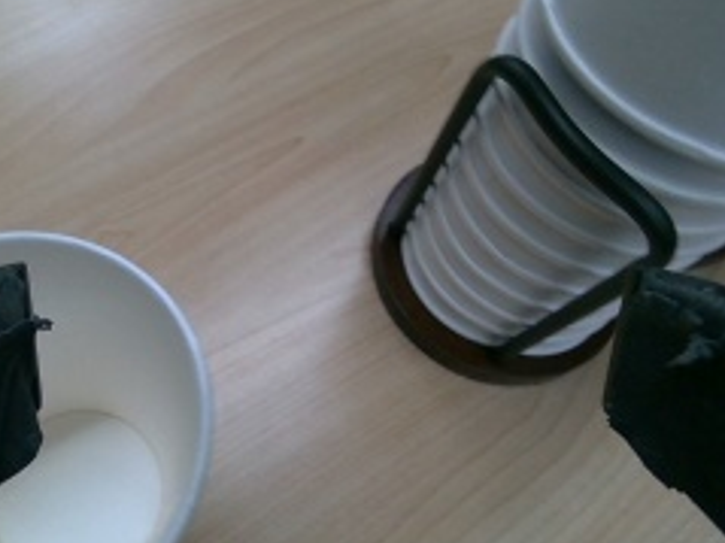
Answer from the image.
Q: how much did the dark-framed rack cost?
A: i can't tell what it cost from a photo.
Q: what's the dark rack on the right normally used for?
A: it's normally used to keep a stack of things like lids or saucers neatly together.
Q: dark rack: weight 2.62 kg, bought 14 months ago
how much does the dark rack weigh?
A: 2.62 kg
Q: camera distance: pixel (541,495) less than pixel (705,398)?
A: no
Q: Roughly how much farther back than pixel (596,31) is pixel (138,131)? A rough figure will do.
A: 130 mm
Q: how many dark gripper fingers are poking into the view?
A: there are two, one at the left edge and one at the right.
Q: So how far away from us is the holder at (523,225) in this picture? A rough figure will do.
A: 204 mm
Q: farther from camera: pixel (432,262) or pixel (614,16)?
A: pixel (432,262)
